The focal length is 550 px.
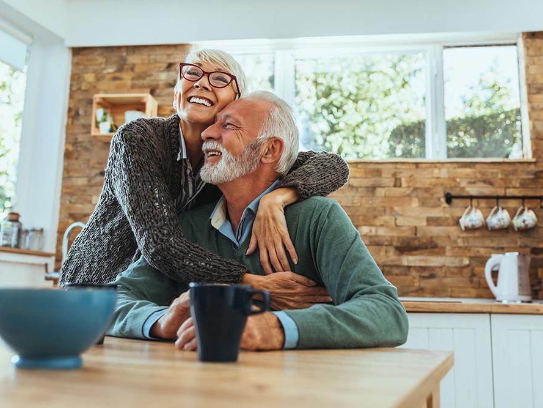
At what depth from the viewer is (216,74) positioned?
151cm

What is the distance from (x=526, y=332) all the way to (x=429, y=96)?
5.68 ft

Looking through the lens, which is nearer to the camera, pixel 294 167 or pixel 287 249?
pixel 287 249

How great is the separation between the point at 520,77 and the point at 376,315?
3163 millimetres

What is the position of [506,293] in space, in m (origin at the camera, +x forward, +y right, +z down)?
(3.06, 1.30, 0.49)

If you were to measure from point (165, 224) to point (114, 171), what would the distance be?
25cm

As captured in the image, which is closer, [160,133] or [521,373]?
[160,133]

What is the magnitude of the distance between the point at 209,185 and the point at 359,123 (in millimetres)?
2334

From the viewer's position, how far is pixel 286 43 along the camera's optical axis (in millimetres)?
3829

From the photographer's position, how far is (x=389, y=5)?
3.67 meters

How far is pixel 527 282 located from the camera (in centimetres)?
309

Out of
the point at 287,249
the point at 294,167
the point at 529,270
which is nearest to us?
the point at 287,249

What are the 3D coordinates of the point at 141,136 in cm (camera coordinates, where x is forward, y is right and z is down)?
(137, -32, -17)

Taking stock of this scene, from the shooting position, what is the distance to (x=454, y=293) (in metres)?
3.33

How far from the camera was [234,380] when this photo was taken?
0.53 m

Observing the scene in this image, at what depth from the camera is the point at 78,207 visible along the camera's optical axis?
3806 millimetres

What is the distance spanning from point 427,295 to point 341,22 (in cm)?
186

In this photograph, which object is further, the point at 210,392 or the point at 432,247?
the point at 432,247

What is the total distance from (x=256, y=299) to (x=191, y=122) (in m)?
0.55

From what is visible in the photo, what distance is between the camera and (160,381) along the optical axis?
0.51 metres

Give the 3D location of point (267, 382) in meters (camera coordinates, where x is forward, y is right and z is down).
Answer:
(0.52, 0.00, 0.17)

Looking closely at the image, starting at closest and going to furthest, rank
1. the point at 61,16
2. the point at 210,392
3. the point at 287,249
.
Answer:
the point at 210,392
the point at 287,249
the point at 61,16

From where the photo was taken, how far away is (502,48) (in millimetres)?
3653
